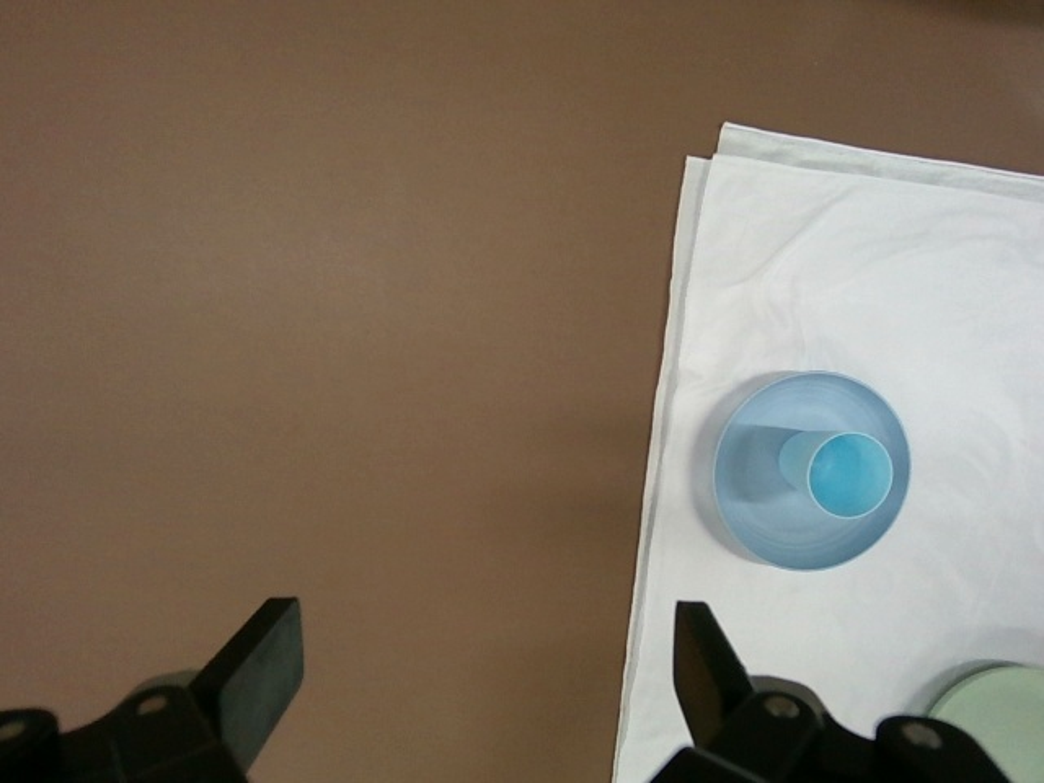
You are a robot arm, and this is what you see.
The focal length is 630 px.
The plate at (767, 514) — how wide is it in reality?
19.9 centimeters

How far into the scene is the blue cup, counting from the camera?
59.1 centimeters

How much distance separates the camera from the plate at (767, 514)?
62.7 centimeters

